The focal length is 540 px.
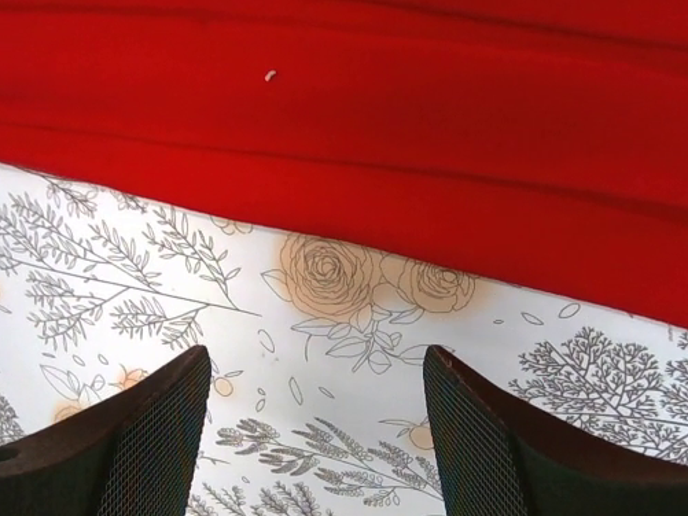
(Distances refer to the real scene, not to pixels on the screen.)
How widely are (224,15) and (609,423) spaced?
194mm

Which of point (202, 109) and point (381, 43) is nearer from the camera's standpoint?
point (381, 43)

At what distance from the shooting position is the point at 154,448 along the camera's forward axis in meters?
0.096

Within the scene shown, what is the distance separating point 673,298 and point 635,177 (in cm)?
4.0

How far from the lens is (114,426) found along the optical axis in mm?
86

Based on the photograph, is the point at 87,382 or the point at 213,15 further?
the point at 87,382

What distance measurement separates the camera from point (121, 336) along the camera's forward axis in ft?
0.800

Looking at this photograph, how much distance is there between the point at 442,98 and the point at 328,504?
176mm

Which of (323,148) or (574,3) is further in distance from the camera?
(323,148)

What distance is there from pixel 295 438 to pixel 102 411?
148 millimetres

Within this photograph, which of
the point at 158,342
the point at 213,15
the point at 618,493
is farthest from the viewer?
the point at 158,342

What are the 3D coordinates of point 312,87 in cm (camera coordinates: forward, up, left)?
(18.4, 5.7, 1.1)

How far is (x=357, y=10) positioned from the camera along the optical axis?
17.3 cm

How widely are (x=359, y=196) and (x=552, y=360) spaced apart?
0.089 metres

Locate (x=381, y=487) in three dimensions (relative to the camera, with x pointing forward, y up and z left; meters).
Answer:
(0.224, -0.098, -0.016)

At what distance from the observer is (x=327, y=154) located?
7.44 inches

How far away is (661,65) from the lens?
155 millimetres

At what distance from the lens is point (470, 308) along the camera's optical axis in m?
0.193

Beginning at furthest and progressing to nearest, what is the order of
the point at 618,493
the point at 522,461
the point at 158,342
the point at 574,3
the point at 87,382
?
the point at 87,382 > the point at 158,342 > the point at 574,3 > the point at 522,461 > the point at 618,493

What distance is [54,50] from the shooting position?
0.207 meters

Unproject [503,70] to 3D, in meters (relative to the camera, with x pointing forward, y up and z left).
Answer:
(0.167, 0.056, -0.048)

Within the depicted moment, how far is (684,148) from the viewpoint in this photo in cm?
15.9

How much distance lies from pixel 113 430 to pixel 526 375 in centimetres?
15.1
